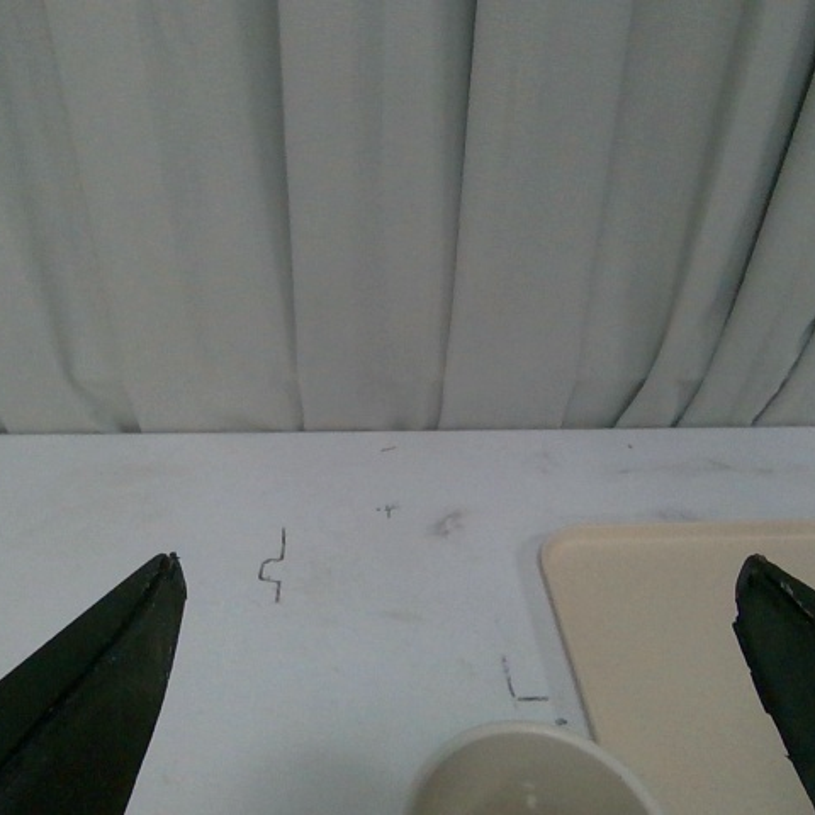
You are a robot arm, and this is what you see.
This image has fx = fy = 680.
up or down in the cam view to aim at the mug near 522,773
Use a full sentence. Pointing the TCP at the mug near 522,773 means moving it in the image down.
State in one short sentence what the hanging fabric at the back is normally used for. It is normally used to cover a window or screen off an area.
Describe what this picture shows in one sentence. Two dark gripper fingers reach over a white, marked tabletop with a pale cup-like object and a beige tray-like item on it, in front of a grey curtain.
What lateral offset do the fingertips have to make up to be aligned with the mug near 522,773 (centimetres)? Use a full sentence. The left/right gap between the gripper fingers and the mug near 522,773 measures 4.6 centimeters to the right.
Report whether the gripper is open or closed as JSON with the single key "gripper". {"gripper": "open"}
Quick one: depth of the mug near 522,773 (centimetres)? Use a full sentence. The mug near 522,773 sits 26.9 centimeters from the camera.
